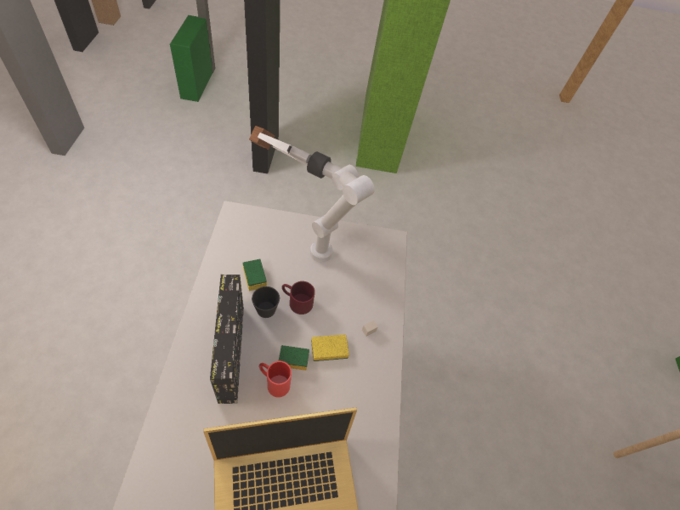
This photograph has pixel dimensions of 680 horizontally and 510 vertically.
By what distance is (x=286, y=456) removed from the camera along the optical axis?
1198 millimetres

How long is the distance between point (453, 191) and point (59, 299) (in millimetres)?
2186

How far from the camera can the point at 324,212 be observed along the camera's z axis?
2.535 metres

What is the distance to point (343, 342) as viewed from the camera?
4.565ft

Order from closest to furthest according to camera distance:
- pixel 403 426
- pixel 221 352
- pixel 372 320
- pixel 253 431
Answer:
pixel 253 431, pixel 221 352, pixel 372 320, pixel 403 426

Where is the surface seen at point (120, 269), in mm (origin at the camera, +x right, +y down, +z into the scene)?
(-1064, 72, 2172)

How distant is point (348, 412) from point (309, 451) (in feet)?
0.746

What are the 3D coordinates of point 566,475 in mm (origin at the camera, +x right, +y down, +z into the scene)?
(946, 922, 1874)

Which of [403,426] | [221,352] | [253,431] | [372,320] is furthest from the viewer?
[403,426]

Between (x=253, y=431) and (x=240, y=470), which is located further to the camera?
(x=240, y=470)

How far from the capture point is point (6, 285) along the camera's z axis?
6.746 feet

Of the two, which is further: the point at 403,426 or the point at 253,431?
the point at 403,426

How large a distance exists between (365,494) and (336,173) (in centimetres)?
91.1

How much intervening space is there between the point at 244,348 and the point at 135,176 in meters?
1.611

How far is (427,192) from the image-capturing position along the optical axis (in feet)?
8.946

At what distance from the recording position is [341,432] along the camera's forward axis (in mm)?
1178

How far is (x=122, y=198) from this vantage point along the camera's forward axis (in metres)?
2.421

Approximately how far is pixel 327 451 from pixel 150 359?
3.518 feet

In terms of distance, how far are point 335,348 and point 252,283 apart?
1.123ft

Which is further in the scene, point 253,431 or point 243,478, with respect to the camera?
point 243,478

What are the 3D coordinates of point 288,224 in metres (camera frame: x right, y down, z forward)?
(-0.191, -0.112, 1.662)

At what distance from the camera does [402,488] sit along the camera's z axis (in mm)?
1770

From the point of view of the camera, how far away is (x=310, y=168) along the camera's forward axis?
1424 millimetres
